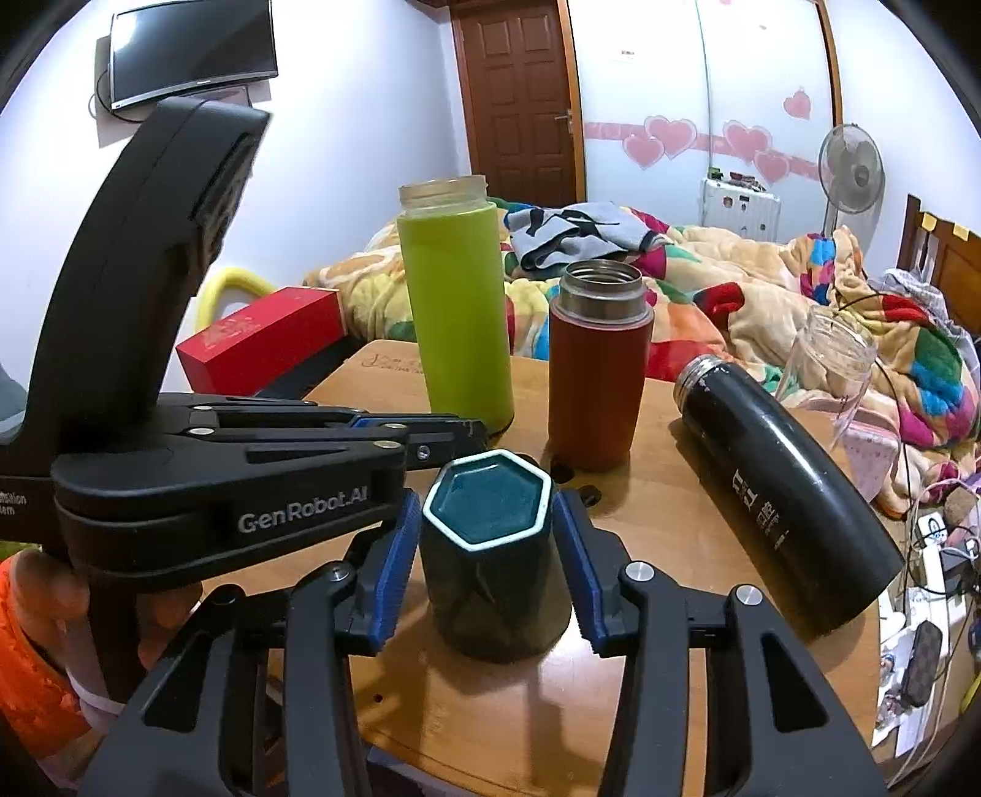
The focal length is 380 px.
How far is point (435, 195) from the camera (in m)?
0.187
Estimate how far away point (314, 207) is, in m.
1.402
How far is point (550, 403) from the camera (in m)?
0.244
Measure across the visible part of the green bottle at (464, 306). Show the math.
Real size ≈ 5.9 cm
Opposite edges: (413, 314), (504, 301)
Size in pixels = sqrt((504 - 413)^2 + (314 - 301)^2) = 92 px
